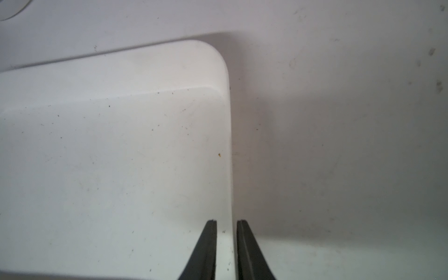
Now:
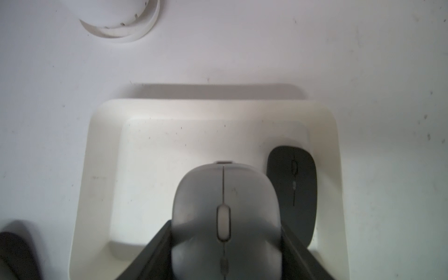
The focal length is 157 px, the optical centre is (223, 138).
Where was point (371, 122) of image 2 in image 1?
[330, 74]
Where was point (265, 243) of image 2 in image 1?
moved
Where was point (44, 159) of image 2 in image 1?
out of view
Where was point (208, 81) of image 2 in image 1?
[95, 50]
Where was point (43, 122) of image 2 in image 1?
out of view
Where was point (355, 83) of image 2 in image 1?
[301, 18]
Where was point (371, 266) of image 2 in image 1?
out of view
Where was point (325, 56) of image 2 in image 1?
out of view
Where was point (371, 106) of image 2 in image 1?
[328, 48]
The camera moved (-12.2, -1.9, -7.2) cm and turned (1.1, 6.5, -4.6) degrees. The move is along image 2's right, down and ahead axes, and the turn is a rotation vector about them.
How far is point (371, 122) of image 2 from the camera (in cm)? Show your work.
In image 1: (330, 74)
Lens distortion: small
With the camera's turn undone = (330, 74) rotated by (-1.1, -6.5, 4.6) degrees = (309, 89)
Disparity in x = 309 − 371 = -62 px
Pixels from centre = 309 − 223 = 86 px
Depth = (focal length × move right − pixels from centre × move ahead) ÷ disparity = (157 × (-12.2) − 86 × (-7.2)) ÷ (-62) = (-1915.4 − (-619.2)) ÷ (-62) = -1296.2 ÷ (-62) = 20.9 cm
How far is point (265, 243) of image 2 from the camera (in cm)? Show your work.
In image 1: it moved, so can't triangulate
Estimated depth ≈ 6.8 cm
